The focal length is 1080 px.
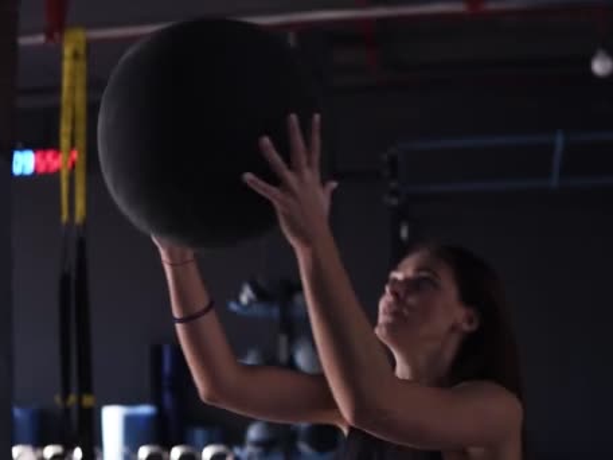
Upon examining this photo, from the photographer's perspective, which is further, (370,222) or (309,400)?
(370,222)

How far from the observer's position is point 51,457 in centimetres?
371

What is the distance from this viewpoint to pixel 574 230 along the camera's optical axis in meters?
5.94

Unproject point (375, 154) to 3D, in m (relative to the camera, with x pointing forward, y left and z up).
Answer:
(6.16, -0.40, 0.43)

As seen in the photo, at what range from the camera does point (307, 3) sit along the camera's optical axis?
3.38m

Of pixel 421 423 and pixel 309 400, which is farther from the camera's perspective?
pixel 309 400

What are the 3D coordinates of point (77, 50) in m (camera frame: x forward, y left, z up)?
(1.84, 0.39, 0.31)

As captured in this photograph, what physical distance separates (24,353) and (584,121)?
357cm

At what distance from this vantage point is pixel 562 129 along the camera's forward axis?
600 cm

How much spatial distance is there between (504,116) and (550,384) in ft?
4.94

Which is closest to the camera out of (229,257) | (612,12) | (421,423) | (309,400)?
(421,423)

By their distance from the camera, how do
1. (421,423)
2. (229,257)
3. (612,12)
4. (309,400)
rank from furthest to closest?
(229,257)
(612,12)
(309,400)
(421,423)

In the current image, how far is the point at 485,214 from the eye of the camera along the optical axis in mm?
5999

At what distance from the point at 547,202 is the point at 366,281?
3.60ft

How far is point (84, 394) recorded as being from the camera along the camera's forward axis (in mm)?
1832

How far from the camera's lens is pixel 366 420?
1271 millimetres

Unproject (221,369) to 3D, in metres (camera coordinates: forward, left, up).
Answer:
(1.60, 0.13, -0.21)

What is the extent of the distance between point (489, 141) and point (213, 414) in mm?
2671

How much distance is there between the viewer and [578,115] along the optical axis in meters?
5.99

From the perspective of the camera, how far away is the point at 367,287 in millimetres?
6057

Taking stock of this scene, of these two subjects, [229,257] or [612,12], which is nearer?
[612,12]

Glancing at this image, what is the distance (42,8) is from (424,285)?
10.8 feet

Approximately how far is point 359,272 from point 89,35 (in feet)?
9.57
